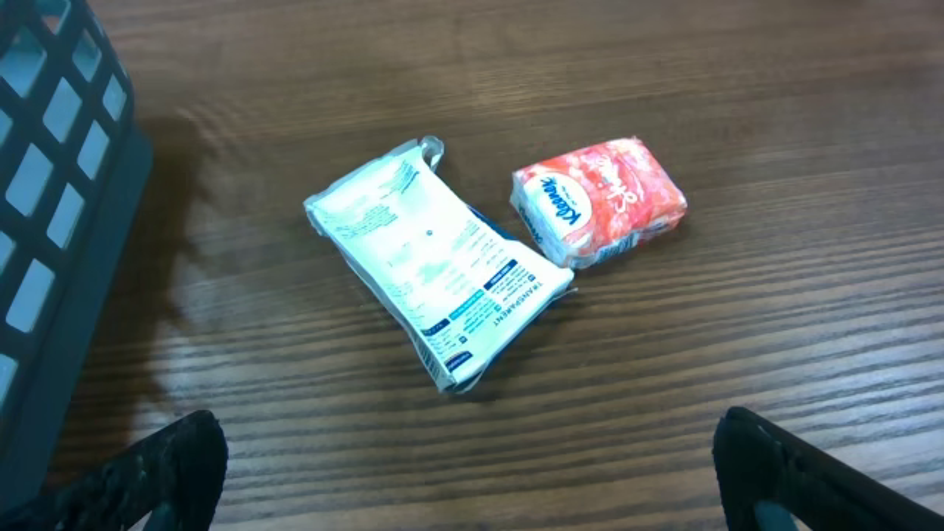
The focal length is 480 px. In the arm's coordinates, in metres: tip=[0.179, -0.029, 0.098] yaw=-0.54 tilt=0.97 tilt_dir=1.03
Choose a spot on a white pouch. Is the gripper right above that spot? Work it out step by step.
White pouch: pixel (463, 285)
Spot straight below the gripper: (467, 488)
Error right in the image ≈ -0.003 m
Error up in the image ≈ 0.080 m
Image right, in the arm's axes = (cos(yaw), sin(yaw)) = (cos(-0.54), sin(-0.54)) = (0.858, -0.514)
Image up, in the arm's axes = (-sin(yaw), cos(yaw)) = (0.514, 0.858)
Move = error right × image right + error up × image up = -0.003 × (0.858, -0.514) + 0.080 × (0.514, 0.858) = (0.039, 0.070) m
New position = tip + move = (0.179, -0.029) + (0.039, 0.070) = (0.218, 0.041) m
Distance to move = √(0.039² + 0.070²) = 0.080 m
Lined up (within 0.02 m)? 0.080 ≥ 0.02, so no
